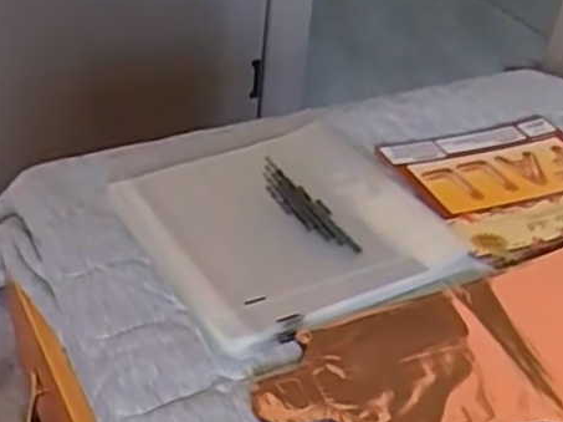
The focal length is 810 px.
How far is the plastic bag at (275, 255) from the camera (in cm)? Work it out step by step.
Endpoints: (109, 188), (482, 267)
Real span ≈ 29.4 cm
Apparent span = √((482 - 109)² + (267 - 188)²) = 381 px
Distance from the camera = focal length · real span / apparent span = 810 · 29.4 / 381 = 62.5 cm
